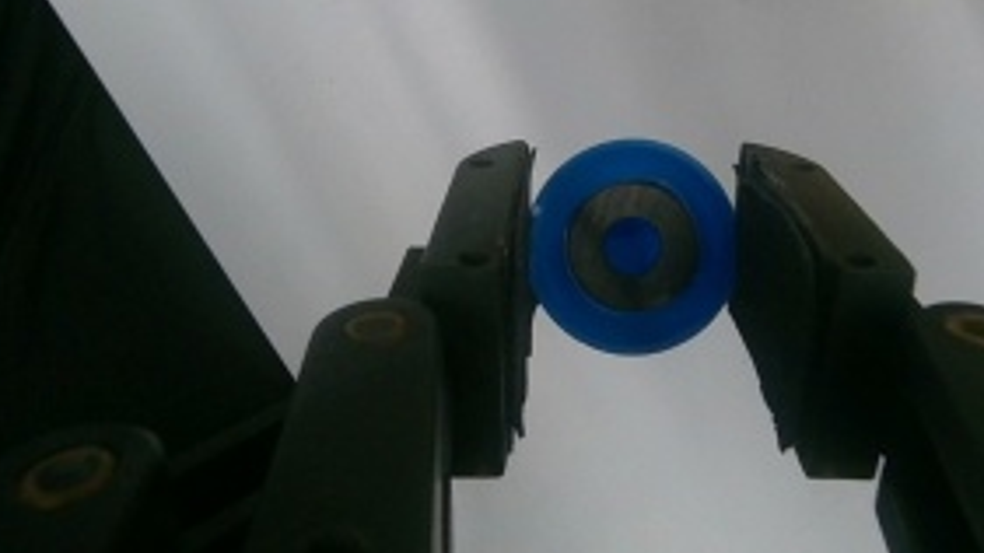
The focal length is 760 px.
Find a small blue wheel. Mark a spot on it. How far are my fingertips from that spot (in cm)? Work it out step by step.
Where the fingertips would meet: at (632, 247), depth ≈ 11.2 cm
Small blue wheel: at (604, 302), depth ≈ 8.9 cm
Ahead = object depth − fingertip depth = 8.9 − 11.2 = -2.3 cm
Right of the fingertips ≈ -0.5 cm
Down from the fingertips ≈ 0.5 cm
Distance = √(ahead² + right² + down²) = √((-2.3)² + (-0.5)² + 0.5²) = 2.4 cm
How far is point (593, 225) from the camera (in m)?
0.09
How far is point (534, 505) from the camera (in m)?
0.31
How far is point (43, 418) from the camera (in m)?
0.35
